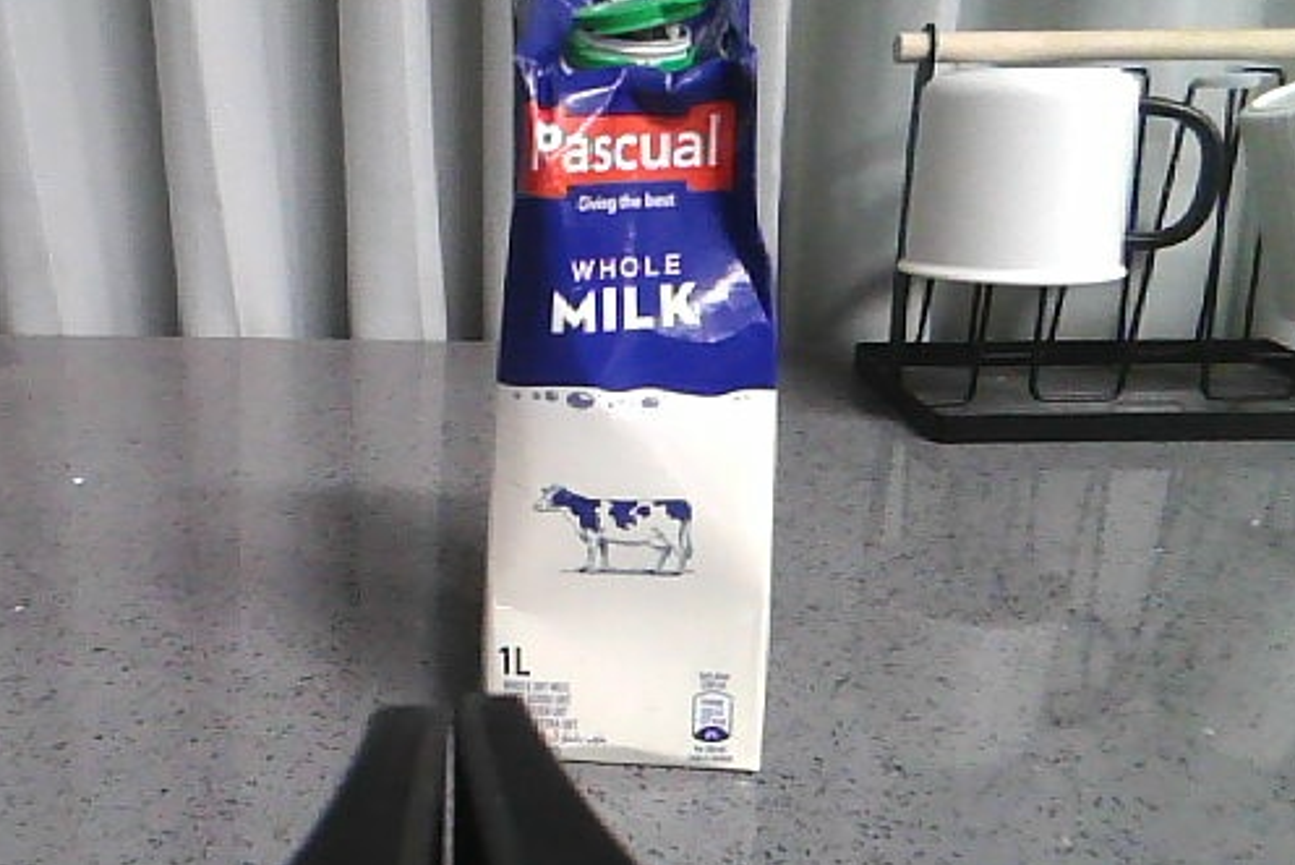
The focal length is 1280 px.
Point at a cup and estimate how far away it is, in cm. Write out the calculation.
Location: (1024, 179)
Opposite edges: (1060, 69), (1060, 283)
Size in pixels = 283 - 69 = 214 px
Physical size ≈ 8.8 cm
Depth = focal length × physical size / size in pixels = 1280 × 8.8 / 214 = 52.6 cm
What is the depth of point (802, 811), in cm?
32.4
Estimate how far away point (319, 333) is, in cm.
83.2
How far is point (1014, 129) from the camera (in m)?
0.542
